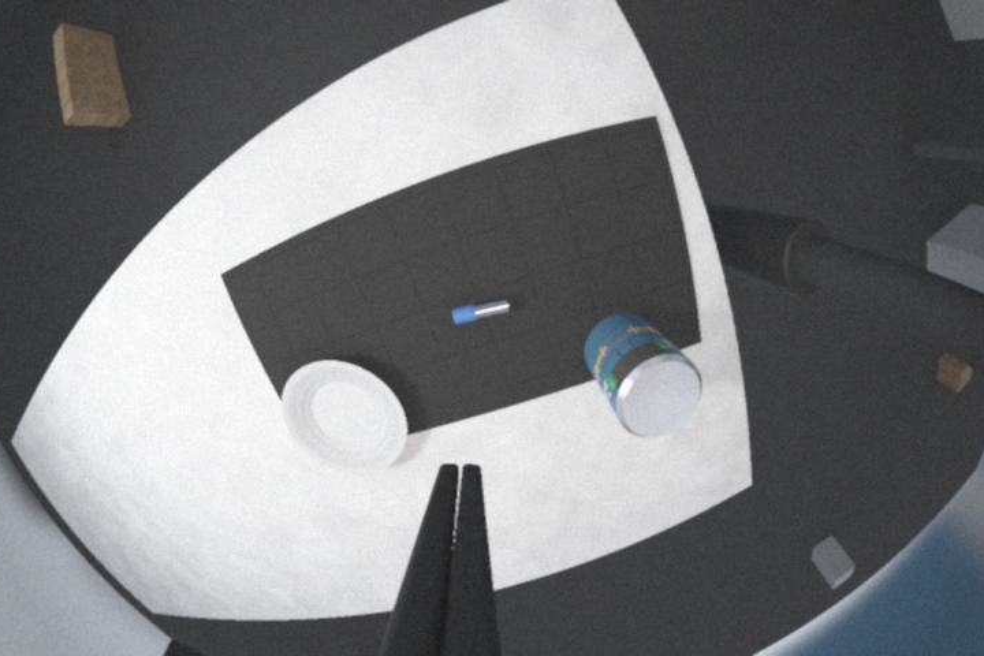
Could you estimate how far the can near x=643, y=375 is from the camera? Round it.

11 inches

Could you estimate how far the point at x=789, y=287 is from the camera? Round it.

14 inches

Could you estimate how far the battery near x=480, y=310 is from the camera? Round it.

14 inches

Could you estimate how far the plate near x=343, y=417 is from the camera? Round it.

16 inches

Could you estimate how far the point at x=662, y=364 is from the camera? Round it.

11 inches

